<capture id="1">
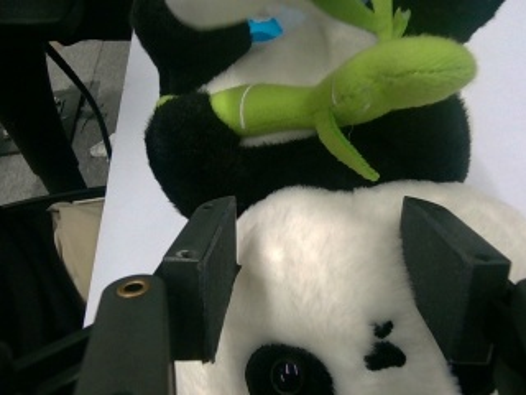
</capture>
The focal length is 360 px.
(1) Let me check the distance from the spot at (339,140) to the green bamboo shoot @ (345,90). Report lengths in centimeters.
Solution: Approximately 1.7 centimetres
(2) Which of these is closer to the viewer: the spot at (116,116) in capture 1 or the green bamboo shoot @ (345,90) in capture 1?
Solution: The green bamboo shoot @ (345,90) in capture 1
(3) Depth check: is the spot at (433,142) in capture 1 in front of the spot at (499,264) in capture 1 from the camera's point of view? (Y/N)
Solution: N
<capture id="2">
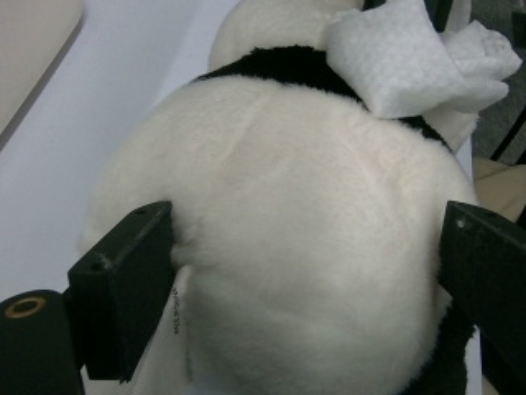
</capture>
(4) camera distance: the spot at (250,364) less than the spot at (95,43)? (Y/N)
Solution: Y
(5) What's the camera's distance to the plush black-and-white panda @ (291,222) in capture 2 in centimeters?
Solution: Approximately 9.2 centimetres
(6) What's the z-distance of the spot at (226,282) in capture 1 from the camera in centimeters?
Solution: Approximately 8.5 centimetres
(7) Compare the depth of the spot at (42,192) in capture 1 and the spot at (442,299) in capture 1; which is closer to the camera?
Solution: The spot at (442,299) in capture 1
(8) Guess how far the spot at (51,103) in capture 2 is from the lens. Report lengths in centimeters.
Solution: Approximately 26.4 centimetres
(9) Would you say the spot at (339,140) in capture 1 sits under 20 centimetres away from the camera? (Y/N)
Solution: Y
